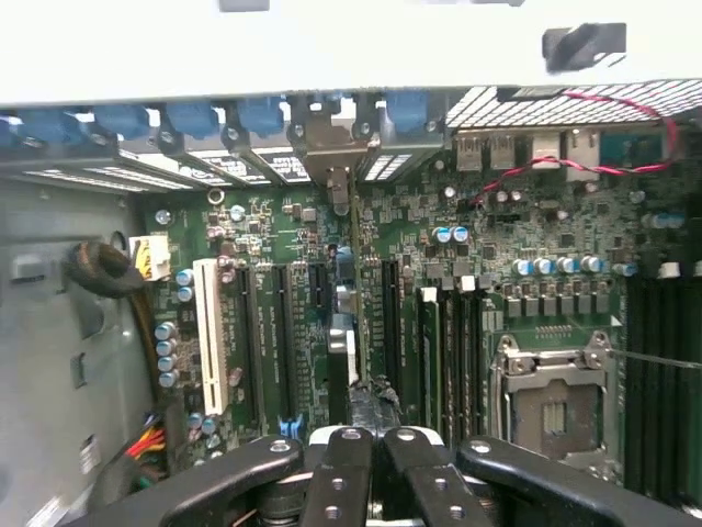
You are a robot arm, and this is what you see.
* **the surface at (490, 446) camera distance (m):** 0.102
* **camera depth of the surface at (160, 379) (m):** 0.242
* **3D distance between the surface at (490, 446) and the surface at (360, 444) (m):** 0.031
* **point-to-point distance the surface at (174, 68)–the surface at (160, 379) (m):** 0.196
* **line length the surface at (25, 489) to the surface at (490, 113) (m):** 0.230
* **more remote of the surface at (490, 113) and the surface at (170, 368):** surface at (170, 368)
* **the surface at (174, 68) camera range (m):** 0.091
